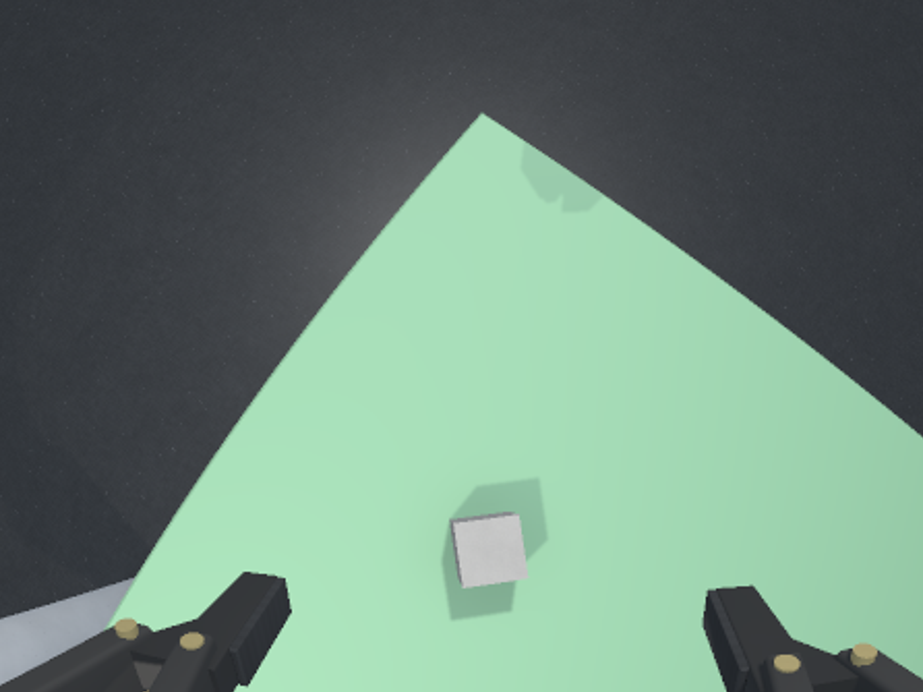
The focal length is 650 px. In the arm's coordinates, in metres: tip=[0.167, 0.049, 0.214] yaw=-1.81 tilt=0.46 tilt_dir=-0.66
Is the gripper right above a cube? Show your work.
Cube: at (489, 550)
Where the gripper would land: (437, 526)
Offset right in the image ≈ 0.026 m
Offset up in the image ≈ -0.010 m
Image right, in the arm's axes = (cos(yaw), sin(yaw)) = (cos(-1.81), sin(-1.81)) = (-0.237, -0.972)
Image up, in the arm's axes = (-sin(yaw), cos(yaw)) = (0.972, -0.237)
Move = offset right × image right + offset up × image up = 0.026 × (-0.237, -0.972) + (-0.010) × (0.972, -0.237) = (-0.016, -0.023) m
Target = tip + move = (0.167, 0.049) + (-0.016, -0.023) = (0.151, 0.026) m
Distance to move = √((-0.016)² + (-0.023)²) = 0.028 m
Lined up (within 0.02 m)? 0.028 ≥ 0.02, so no
